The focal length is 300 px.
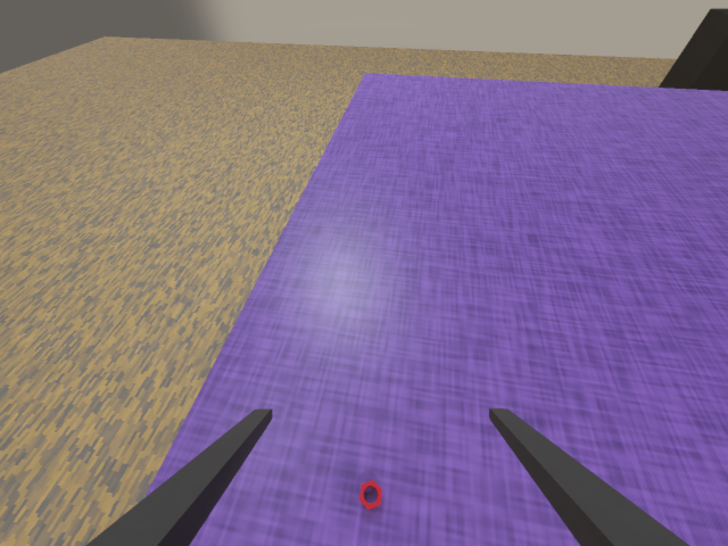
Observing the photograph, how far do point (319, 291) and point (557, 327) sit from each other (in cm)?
26.9

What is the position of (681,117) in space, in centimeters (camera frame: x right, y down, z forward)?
(69.6, -34.0, 65.5)

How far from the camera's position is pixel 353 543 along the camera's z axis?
214 mm

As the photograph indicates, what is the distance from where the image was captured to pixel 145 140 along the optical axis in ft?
7.25

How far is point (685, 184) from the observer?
494 mm

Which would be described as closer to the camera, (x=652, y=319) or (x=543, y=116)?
(x=652, y=319)

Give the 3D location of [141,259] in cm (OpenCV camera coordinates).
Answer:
(-106.4, -6.3, 143.3)

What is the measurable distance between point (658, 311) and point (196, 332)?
4.311ft

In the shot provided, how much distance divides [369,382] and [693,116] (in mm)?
926

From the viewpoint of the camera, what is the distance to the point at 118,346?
1143mm

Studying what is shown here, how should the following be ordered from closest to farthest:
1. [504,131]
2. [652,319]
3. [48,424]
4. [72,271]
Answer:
[652,319]
[504,131]
[48,424]
[72,271]

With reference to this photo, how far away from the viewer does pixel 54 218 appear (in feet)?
5.37

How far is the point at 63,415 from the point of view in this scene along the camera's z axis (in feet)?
3.23

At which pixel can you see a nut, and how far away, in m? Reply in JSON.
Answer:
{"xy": [362, 495], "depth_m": 0.225}

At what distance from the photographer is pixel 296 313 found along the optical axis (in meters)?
0.34

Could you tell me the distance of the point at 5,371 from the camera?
3.555ft

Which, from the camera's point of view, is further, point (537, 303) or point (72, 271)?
point (72, 271)

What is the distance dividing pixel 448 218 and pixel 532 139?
1.058ft
